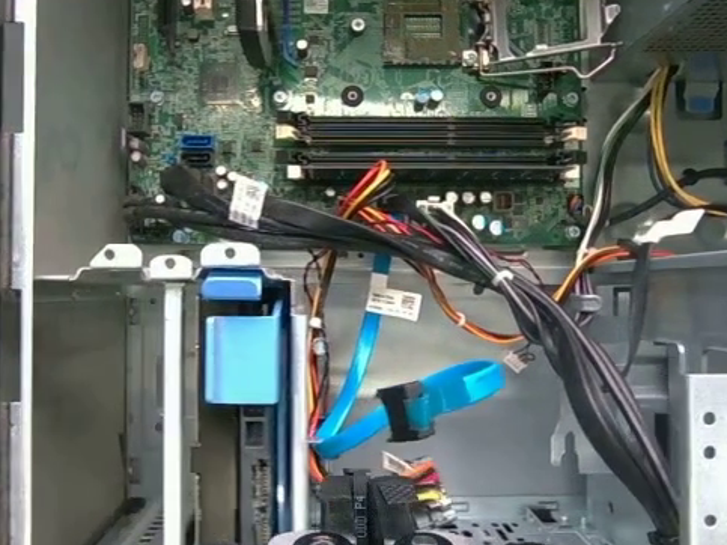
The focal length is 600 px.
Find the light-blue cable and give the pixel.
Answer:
(449, 395)

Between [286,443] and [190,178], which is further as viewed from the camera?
[190,178]

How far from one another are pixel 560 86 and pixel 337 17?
0.412ft

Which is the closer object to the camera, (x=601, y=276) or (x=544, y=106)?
(x=601, y=276)

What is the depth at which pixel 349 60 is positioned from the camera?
0.322m

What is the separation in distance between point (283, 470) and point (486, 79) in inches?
9.27

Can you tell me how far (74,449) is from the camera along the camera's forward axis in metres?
0.243

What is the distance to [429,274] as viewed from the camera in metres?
0.288

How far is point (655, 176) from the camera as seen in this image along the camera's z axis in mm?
308

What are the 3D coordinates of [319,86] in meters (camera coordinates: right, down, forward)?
(-0.024, -0.100, 0.320)

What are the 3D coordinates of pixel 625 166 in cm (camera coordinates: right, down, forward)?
(14.4, -5.9, 33.8)

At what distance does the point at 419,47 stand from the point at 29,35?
20.9 cm

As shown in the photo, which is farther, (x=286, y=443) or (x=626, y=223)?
(x=626, y=223)

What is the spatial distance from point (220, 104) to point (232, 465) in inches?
8.05

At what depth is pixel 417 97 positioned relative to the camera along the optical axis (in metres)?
0.315

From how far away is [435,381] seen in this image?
0.223 metres

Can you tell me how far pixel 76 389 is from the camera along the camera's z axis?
0.249 m

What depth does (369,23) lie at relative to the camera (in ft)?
1.060
